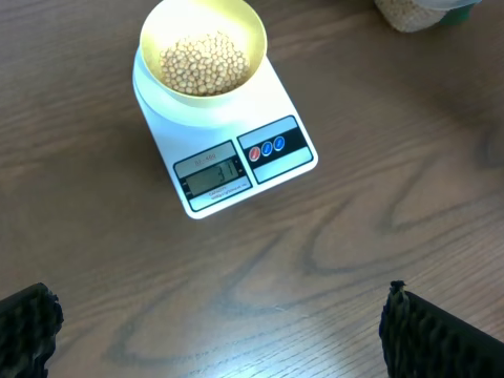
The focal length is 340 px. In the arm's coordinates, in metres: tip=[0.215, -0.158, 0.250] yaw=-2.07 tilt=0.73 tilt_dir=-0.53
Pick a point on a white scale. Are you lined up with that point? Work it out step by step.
White scale: pixel (236, 147)
Where the gripper would land if lowered straight down: (216, 292)
Gap right in the picture: about 0.019 m
Gap up in the picture: about 0.146 m
Picture right, in the arm's axes = (cos(yaw), sin(yaw)) = (cos(-2.07), sin(-2.07)) = (-0.479, -0.878)
Picture up, in the arm's axes = (-sin(yaw), cos(yaw)) = (0.878, -0.479)
Move = gap right * picture right + gap up * picture up = 0.019 * (-0.479, -0.878) + 0.146 * (0.878, -0.479) = (0.119, -0.087) m
Goal = tip + move = (0.215, -0.158) + (0.119, -0.087) = (0.334, -0.245) m
Length of the move = sqrt(0.119^2 + (-0.087)^2) = 0.147 m
Lined up (within 0.02 m)? 0.147 >= 0.02, so no
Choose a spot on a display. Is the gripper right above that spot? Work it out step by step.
Display: pixel (219, 173)
Where the gripper would land if lowered straight down: (216, 292)
Gap right in the picture: about 0.002 m
Gap up in the picture: about 0.119 m
Picture right, in the arm's axes = (cos(yaw), sin(yaw)) = (cos(-2.07), sin(-2.07)) = (-0.479, -0.878)
Picture up, in the arm's axes = (-sin(yaw), cos(yaw)) = (0.878, -0.479)
Move = gap right * picture right + gap up * picture up = 0.002 * (-0.479, -0.878) + 0.119 * (0.878, -0.479) = (0.104, -0.059) m
Goal = tip + move = (0.215, -0.158) + (0.104, -0.059) = (0.319, -0.217) m
Length of the move = sqrt(0.104^2 + (-0.059)^2) = 0.120 m
Lined up (within 0.02 m)? 0.120 >= 0.02, so no
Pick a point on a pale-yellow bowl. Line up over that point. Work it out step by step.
Pale-yellow bowl: pixel (181, 19)
Where the gripper would land if lowered straight down: (216, 292)
Gap right in the picture: about -0.039 m
Gap up in the picture: about 0.264 m
Picture right, in the arm's axes = (cos(yaw), sin(yaw)) = (cos(-2.07), sin(-2.07)) = (-0.479, -0.878)
Picture up, in the arm's axes = (-sin(yaw), cos(yaw)) = (0.878, -0.479)
Move = gap right * picture right + gap up * picture up = -0.039 * (-0.479, -0.878) + 0.264 * (0.878, -0.479) = (0.250, -0.092) m
Goal = tip + move = (0.215, -0.158) + (0.250, -0.092) = (0.465, -0.250) m
Length of the move = sqrt(0.250^2 + (-0.092)^2) = 0.266 m
Already lined up (within 0.02 m)? 0.266 >= 0.02, so no
